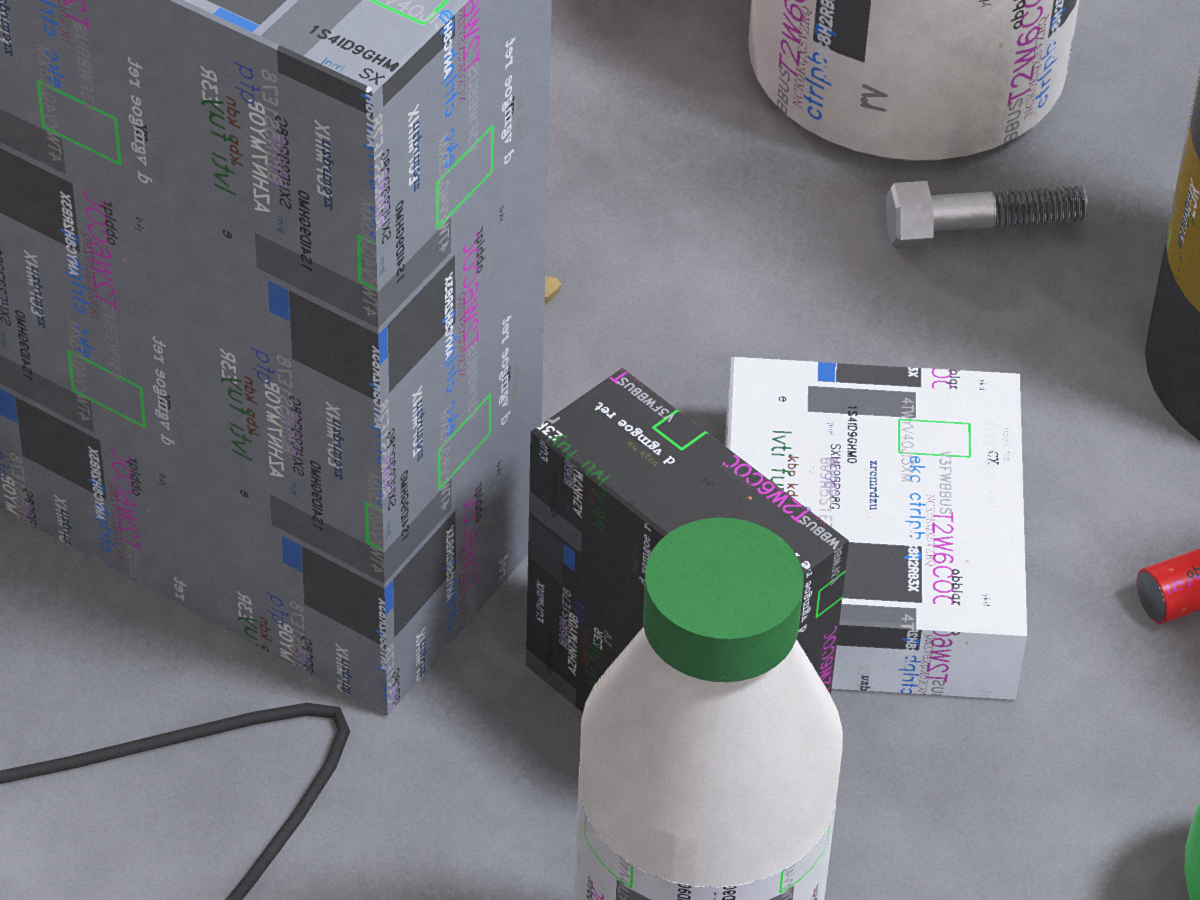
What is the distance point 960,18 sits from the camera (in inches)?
38.05

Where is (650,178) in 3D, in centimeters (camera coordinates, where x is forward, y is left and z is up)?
(100.4, -1.4, 7.3)

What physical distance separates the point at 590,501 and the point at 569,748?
77 millimetres

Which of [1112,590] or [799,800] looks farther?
[1112,590]

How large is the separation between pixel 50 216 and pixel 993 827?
25.7 centimetres

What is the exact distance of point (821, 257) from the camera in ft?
3.234

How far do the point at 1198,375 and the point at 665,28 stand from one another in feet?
0.656

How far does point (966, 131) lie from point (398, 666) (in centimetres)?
23.6

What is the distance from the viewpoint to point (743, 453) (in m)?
0.904

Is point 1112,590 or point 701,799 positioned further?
point 1112,590

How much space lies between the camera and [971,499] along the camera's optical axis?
0.896m

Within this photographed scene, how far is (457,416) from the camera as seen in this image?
32.96 inches

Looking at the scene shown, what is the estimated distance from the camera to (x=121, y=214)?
31.75 inches

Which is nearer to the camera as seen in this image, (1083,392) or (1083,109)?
(1083,392)

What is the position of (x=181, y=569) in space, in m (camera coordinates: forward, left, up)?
(0.888, 0.100, -0.029)

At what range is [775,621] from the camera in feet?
2.287

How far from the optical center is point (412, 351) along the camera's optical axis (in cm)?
80.1
